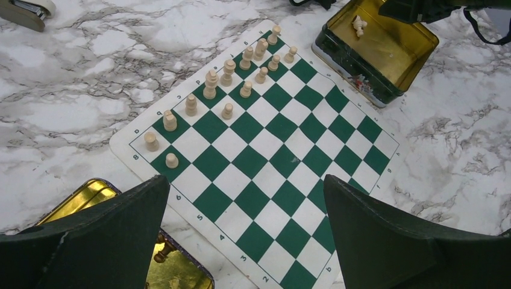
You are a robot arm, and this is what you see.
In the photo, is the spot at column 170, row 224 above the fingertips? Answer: no
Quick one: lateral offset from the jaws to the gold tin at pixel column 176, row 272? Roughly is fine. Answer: left by 85mm
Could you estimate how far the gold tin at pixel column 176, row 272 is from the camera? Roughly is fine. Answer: 291mm
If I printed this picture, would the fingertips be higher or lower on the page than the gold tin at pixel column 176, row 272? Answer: higher
